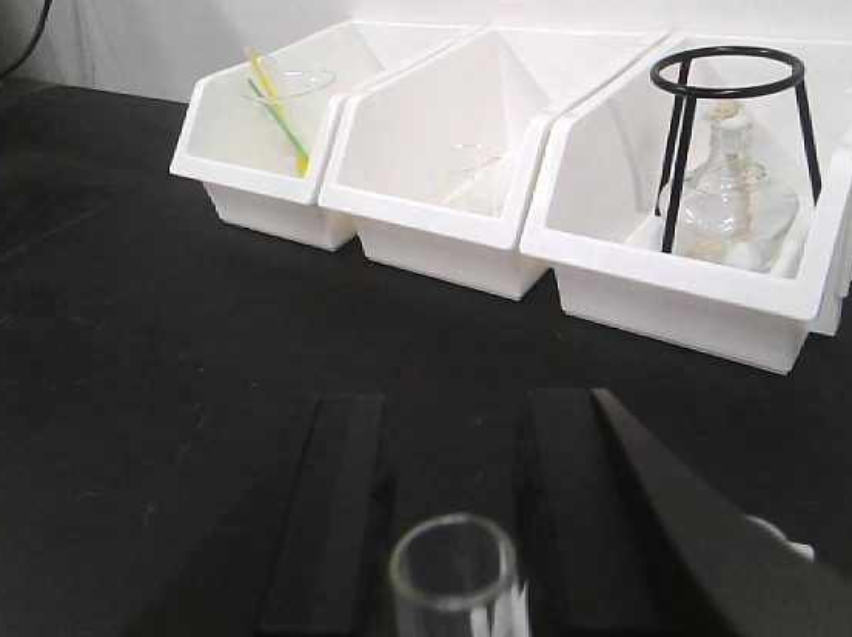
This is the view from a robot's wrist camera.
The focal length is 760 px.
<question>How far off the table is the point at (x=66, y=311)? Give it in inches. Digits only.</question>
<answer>0.0</answer>
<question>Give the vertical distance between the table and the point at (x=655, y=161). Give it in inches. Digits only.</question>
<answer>1.8</answer>
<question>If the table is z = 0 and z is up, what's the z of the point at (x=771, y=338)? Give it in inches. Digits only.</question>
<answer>1.0</answer>
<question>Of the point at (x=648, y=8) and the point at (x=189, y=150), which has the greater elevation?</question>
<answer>point at (x=648, y=8)</answer>
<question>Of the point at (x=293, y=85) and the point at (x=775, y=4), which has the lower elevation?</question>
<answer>point at (x=293, y=85)</answer>
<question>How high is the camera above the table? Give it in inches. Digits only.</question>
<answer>10.8</answer>
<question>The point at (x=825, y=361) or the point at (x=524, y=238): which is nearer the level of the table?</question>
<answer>point at (x=825, y=361)</answer>
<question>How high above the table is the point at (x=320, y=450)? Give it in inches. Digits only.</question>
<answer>7.9</answer>
